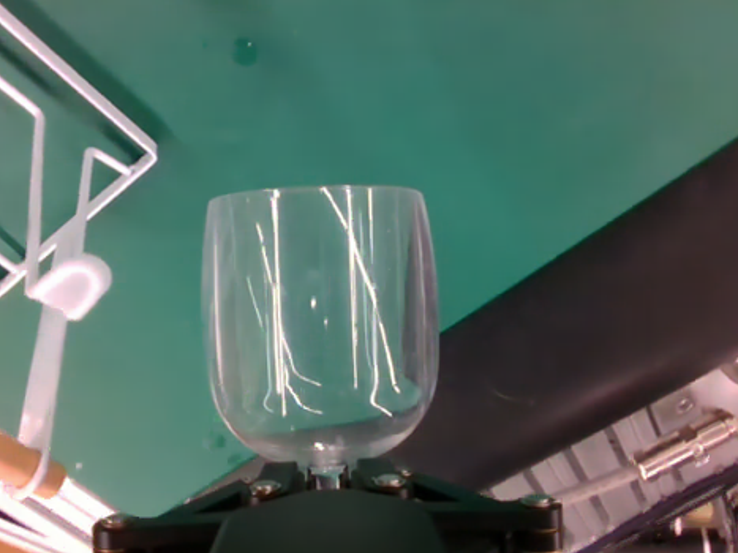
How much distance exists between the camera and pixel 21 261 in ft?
1.326

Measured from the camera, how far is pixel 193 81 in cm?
36.9

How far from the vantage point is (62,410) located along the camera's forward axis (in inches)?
18.78

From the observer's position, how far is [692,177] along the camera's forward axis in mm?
490

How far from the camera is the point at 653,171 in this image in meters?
0.482

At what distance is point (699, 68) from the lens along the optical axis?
444mm

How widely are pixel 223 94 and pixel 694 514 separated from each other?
0.709 m

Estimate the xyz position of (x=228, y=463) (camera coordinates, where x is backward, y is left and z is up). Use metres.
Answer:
(-0.546, 0.109, -0.145)

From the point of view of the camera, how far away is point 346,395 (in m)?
0.152

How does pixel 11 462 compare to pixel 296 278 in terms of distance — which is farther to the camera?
pixel 11 462

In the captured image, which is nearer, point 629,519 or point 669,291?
point 669,291

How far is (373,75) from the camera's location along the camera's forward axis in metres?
0.393

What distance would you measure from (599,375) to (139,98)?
36.7 cm

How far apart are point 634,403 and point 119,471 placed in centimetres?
38.6

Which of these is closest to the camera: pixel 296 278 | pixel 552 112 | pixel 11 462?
pixel 296 278

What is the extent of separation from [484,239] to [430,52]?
0.451 feet

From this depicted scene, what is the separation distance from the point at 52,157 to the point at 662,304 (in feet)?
1.344

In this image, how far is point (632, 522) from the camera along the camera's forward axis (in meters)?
0.733

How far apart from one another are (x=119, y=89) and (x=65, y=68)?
2.7 cm

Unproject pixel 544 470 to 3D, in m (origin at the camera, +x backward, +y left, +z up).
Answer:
(-0.638, -0.155, -0.171)

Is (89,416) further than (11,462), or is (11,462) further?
(89,416)

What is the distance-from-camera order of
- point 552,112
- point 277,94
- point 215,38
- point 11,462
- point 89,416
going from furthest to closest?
1. point 89,416
2. point 552,112
3. point 277,94
4. point 215,38
5. point 11,462

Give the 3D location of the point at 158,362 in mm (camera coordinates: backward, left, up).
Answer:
(-474, 142, -58)
